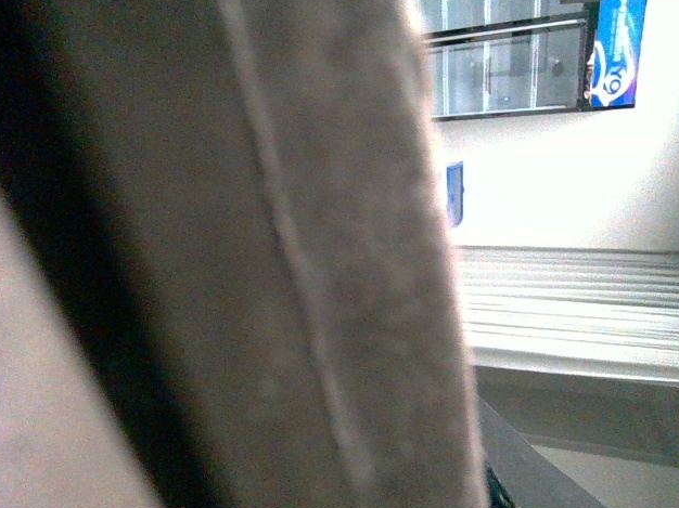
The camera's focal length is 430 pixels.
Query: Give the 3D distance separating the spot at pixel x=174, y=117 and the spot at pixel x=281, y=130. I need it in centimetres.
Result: approximately 1.4 cm
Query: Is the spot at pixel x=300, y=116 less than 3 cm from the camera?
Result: no
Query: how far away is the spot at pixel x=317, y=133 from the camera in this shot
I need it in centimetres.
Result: approximately 5.7 cm
